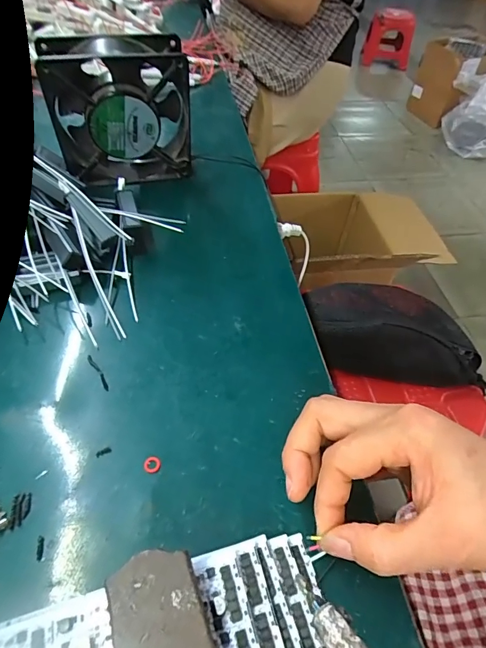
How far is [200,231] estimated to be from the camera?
1.254ft

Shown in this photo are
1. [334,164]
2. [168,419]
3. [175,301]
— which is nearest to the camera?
[168,419]

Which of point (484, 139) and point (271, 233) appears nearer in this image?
point (271, 233)

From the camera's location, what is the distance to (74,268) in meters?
0.31

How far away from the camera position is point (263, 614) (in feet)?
0.59

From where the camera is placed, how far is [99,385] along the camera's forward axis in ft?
0.90

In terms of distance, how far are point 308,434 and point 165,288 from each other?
17.1 centimetres

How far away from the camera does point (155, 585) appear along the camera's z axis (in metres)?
0.16

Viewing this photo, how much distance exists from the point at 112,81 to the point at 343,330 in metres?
0.37

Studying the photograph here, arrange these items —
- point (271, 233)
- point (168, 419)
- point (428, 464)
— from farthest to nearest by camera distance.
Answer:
point (271, 233)
point (168, 419)
point (428, 464)

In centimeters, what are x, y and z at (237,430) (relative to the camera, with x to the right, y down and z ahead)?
(-0.4, 6.8, 25.9)

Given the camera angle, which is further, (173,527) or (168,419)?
(168,419)

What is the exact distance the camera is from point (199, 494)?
0.23 meters

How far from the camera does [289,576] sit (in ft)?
0.66

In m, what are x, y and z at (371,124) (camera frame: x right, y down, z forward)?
(0.667, -1.036, 2.120)

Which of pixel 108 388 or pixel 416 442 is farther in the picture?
pixel 108 388

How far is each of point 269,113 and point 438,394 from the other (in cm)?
67.1

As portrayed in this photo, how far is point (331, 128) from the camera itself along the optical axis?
6.595ft

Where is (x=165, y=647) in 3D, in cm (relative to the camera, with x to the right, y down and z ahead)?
(-2.8, 11.9, 14.9)

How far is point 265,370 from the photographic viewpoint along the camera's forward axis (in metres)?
0.29

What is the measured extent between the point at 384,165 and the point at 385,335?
1.67 m

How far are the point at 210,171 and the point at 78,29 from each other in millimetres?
294

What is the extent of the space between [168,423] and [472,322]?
1.35 m
